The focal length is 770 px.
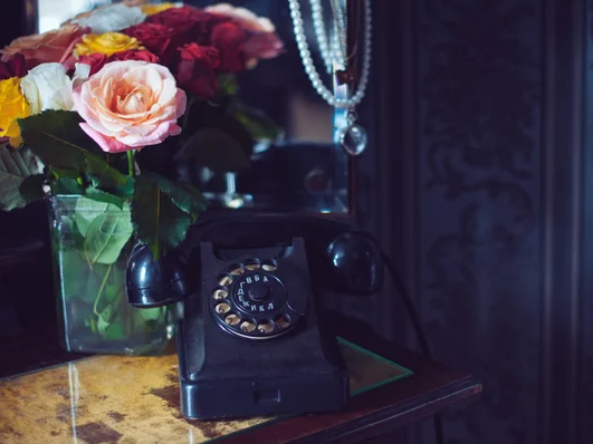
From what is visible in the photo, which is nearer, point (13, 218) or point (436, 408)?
point (436, 408)

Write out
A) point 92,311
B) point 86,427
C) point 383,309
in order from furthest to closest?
point 383,309
point 92,311
point 86,427

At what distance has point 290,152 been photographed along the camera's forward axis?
3.78 ft

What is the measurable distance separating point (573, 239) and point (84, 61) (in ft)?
2.60

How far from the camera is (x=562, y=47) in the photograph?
1.15m

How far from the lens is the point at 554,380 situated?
1.25 meters

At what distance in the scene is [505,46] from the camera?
117cm

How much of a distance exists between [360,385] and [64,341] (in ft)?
1.20

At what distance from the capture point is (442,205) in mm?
1225

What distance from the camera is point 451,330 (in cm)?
126

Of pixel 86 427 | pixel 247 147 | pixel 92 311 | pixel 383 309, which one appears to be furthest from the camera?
pixel 383 309

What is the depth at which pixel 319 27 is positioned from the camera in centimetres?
106

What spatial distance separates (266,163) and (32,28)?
0.38 metres

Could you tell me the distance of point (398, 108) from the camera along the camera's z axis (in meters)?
1.19

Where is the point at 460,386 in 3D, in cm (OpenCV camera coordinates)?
(17, 17, 79)

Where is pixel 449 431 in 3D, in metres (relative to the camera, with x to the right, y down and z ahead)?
(0.26, 0.36, 1.30)

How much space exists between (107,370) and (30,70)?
332 millimetres

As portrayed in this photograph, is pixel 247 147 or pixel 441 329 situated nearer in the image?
pixel 247 147

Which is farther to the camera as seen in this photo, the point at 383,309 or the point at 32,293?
the point at 383,309

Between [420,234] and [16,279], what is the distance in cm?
61

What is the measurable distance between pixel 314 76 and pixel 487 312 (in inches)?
19.3

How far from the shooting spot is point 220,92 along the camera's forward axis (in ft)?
3.43

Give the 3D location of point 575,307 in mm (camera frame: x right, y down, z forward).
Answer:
(448, 137, 1221)
